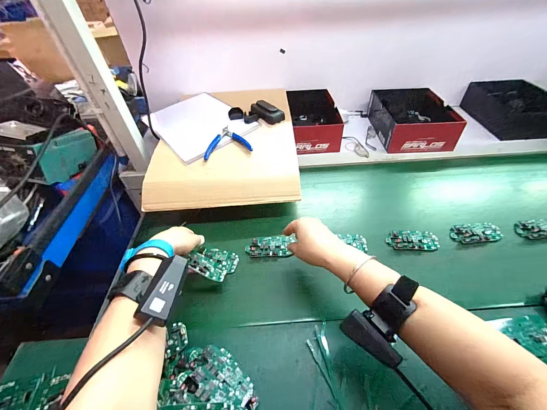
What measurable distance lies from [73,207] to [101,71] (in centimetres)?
28.1

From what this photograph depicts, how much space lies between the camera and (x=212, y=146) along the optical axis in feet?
1.98

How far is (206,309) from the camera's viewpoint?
453 mm

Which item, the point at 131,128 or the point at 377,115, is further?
the point at 377,115

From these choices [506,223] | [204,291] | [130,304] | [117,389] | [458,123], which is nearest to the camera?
[117,389]

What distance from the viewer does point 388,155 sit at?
0.70 m

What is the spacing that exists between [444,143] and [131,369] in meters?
0.79

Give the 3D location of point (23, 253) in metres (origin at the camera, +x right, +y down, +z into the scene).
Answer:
(-0.394, 0.076, 0.421)

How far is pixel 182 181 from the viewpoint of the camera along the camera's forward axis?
568 millimetres

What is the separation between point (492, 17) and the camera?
0.70m

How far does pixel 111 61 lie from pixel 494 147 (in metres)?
1.44

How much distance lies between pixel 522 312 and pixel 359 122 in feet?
2.02

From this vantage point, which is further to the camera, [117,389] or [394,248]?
[394,248]

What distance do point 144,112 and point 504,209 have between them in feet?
3.25

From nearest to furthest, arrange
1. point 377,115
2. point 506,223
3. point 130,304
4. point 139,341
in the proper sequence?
point 139,341 < point 130,304 < point 506,223 < point 377,115

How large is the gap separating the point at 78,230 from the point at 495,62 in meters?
1.23

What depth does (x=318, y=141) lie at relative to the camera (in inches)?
27.86

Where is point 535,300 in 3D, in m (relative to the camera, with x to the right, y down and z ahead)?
(0.448, 0.163, 0.427)

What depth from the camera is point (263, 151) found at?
0.60 meters

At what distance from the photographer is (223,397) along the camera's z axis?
1.077 ft

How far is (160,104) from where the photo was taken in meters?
0.85

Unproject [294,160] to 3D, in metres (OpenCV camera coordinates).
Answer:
(0.049, -0.100, 0.575)
